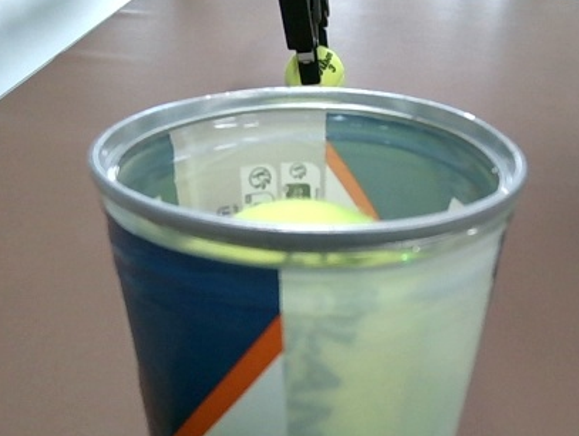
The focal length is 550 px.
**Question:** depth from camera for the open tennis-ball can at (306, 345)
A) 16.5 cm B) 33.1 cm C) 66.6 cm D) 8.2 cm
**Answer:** D)

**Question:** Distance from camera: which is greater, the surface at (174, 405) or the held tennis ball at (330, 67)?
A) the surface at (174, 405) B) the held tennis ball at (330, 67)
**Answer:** B)

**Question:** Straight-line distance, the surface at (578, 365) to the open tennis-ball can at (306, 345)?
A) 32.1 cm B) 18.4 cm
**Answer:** A)

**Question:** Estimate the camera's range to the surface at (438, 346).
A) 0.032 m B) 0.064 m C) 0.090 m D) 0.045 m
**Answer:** C)

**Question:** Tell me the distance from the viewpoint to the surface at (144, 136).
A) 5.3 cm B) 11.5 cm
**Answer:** B)

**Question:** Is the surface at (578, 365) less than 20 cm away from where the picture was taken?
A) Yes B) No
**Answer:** B)

